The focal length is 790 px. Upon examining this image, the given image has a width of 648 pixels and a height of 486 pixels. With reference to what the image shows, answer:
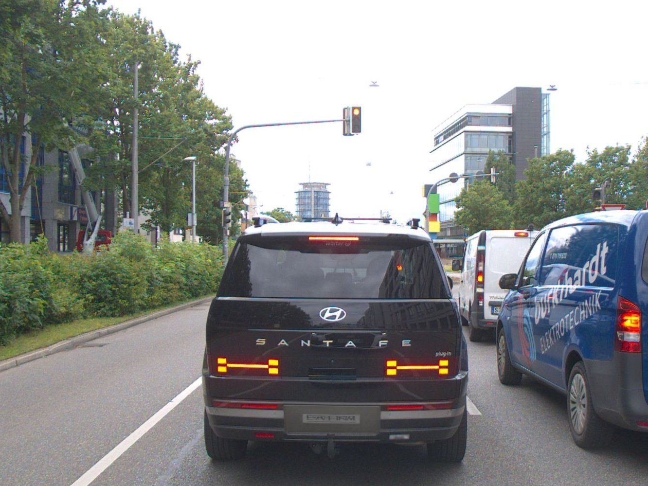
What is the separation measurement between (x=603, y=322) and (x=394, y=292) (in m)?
1.96

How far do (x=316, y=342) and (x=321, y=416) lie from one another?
0.42 m

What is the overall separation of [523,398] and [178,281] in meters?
14.9

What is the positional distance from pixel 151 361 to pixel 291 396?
7.15m

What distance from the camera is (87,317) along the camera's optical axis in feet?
55.6

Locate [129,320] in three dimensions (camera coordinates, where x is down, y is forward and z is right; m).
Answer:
(1.64, 17.67, -4.31)

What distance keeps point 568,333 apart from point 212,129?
52607mm

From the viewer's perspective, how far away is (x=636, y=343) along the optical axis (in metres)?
5.45

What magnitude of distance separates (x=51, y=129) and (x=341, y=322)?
2852cm

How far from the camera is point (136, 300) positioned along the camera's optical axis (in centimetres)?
1852

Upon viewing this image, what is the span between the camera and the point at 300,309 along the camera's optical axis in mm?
4973

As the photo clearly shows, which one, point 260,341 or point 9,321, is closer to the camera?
point 260,341

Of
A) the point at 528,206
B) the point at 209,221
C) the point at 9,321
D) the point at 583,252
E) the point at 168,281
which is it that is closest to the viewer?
the point at 583,252

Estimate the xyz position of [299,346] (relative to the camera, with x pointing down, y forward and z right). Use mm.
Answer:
(611, 4898, -153)

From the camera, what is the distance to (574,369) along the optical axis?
6.69 meters

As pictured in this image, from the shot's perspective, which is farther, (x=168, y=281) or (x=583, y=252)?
(x=168, y=281)

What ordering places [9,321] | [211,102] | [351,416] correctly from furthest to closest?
[211,102], [9,321], [351,416]

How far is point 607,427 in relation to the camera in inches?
236

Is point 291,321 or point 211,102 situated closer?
point 291,321

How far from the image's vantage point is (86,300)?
662 inches

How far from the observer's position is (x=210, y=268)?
25.5 m

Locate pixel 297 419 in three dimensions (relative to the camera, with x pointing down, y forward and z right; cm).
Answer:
(101, 474, -16)

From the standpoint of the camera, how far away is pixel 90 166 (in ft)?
162
